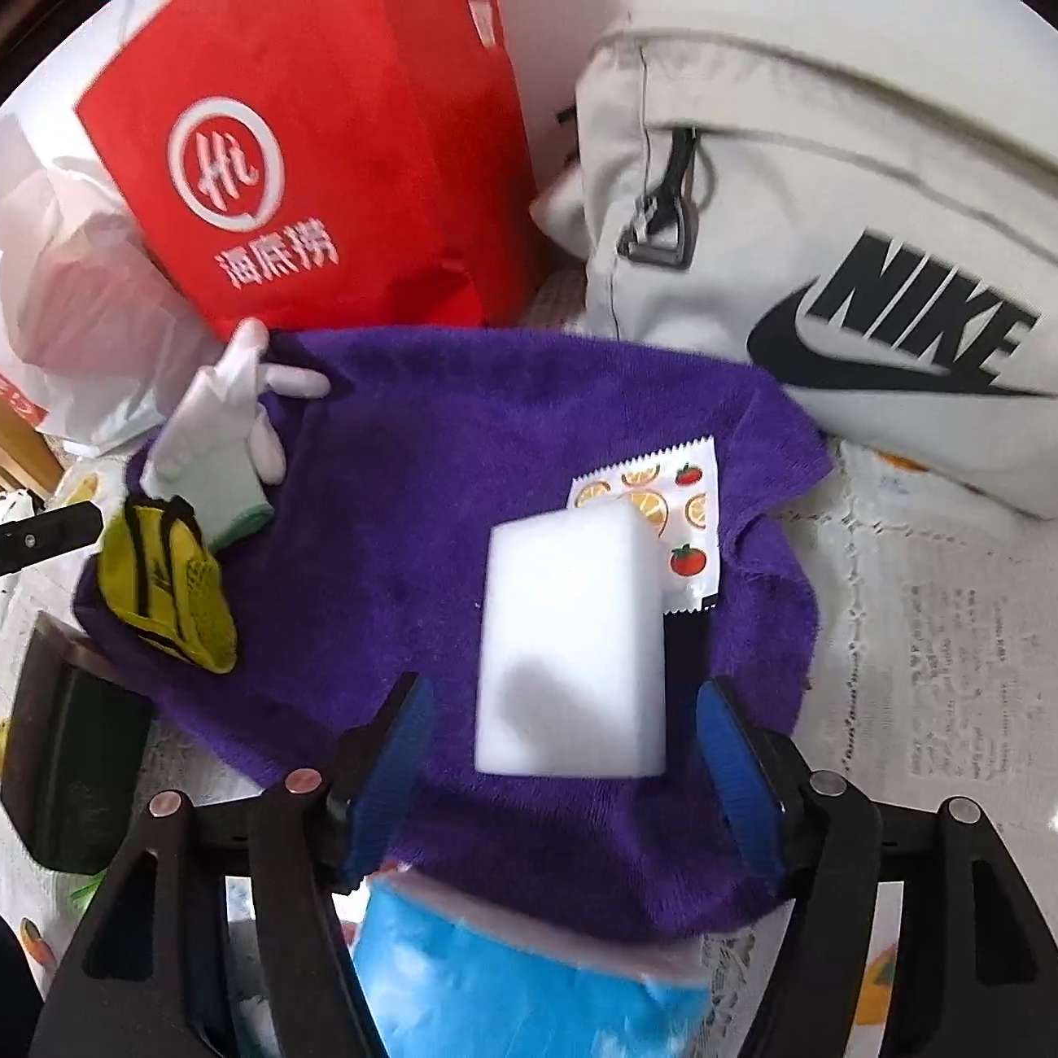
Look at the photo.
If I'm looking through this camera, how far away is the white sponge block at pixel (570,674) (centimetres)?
13.3

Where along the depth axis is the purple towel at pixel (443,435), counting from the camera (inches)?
9.0

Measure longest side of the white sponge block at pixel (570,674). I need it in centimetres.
7.7

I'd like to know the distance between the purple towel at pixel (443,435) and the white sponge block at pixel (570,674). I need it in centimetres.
14.4

